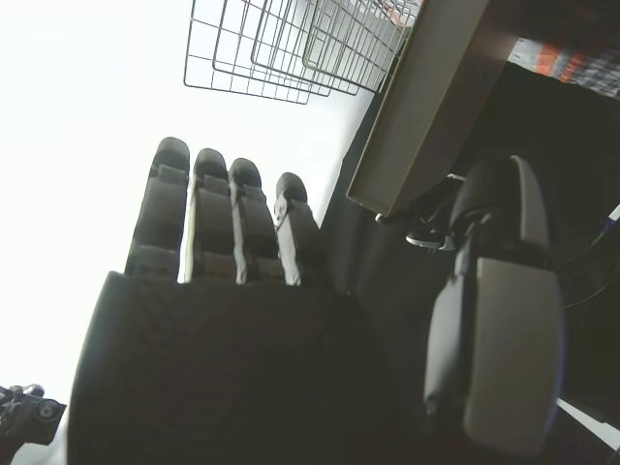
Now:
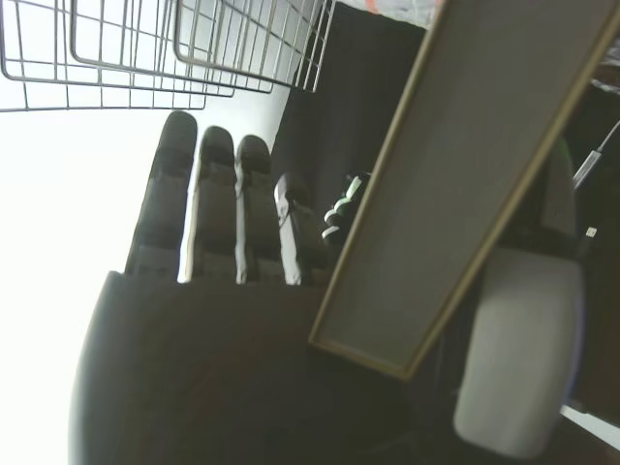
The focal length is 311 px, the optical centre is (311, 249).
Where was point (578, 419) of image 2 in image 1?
[588, 422]
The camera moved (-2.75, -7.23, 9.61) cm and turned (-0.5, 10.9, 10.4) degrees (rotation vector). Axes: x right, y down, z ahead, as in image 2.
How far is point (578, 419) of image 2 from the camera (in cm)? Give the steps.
Match in image 1: (588, 422)
Lens distortion: too large to triangulate
Depth ≈ 46.9 cm
